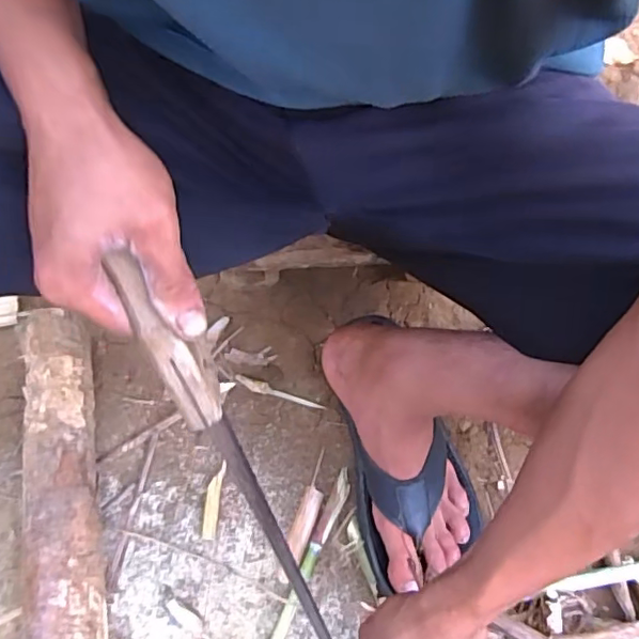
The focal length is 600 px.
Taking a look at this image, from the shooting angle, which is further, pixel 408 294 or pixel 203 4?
pixel 408 294

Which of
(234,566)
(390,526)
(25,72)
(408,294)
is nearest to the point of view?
(25,72)

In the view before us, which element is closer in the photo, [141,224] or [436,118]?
[141,224]

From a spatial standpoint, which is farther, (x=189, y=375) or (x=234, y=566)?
(x=234, y=566)

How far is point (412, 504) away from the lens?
0.49m

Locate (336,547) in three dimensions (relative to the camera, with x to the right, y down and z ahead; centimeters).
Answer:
(1.7, 21.1, 54.0)

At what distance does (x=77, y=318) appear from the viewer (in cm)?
62.4

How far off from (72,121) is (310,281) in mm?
386

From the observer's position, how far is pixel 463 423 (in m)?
0.59

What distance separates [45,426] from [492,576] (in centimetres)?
42.2

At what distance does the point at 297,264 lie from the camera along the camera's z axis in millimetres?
613

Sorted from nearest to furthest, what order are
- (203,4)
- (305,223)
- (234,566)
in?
(203,4), (305,223), (234,566)

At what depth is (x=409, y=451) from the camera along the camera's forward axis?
488 mm

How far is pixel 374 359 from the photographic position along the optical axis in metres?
0.50

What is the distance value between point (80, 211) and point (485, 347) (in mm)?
285

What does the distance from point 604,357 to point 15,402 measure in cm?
58.1

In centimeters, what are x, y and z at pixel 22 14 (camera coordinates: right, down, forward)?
(-13.3, -13.7, 30.3)

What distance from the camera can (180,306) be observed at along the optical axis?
1.020 feet

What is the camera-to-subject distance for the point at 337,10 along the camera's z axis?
0.784ft

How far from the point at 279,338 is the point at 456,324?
0.616ft

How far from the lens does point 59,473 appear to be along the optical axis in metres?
0.54

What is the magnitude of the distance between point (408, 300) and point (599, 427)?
15.05 inches

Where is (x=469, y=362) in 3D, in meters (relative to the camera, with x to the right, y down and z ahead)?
(0.115, 0.034, 0.447)
